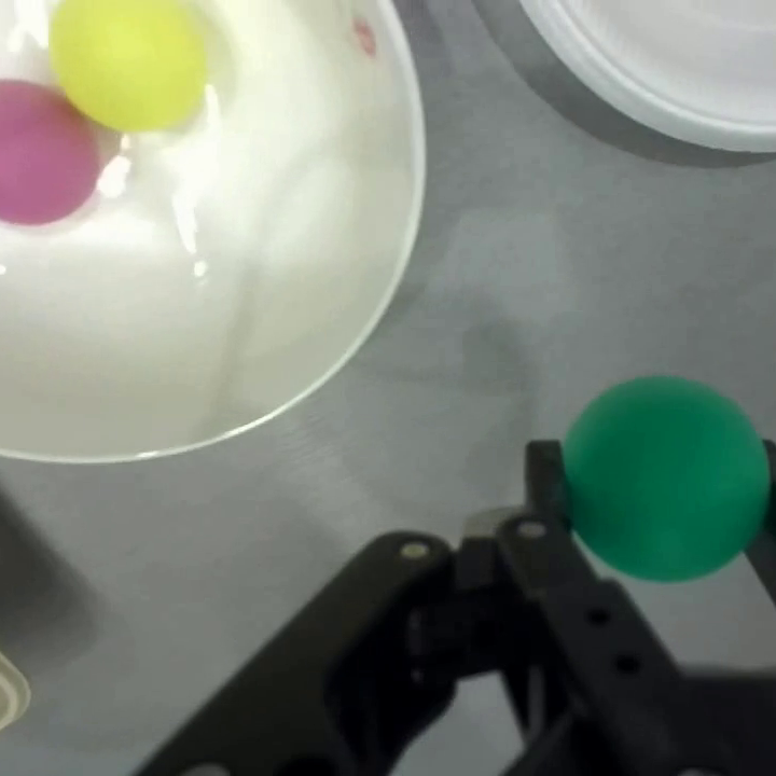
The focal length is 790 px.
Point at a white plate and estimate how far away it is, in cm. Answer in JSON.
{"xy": [738, 73], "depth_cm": 27.3}
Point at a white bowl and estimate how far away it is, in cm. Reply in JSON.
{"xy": [101, 337], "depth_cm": 26.4}
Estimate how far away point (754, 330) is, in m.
0.356
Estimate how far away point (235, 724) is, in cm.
8.6
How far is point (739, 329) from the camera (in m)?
0.354
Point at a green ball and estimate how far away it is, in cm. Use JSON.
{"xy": [666, 467], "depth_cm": 13.7}
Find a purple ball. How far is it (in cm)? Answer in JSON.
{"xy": [15, 138], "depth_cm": 21.8}
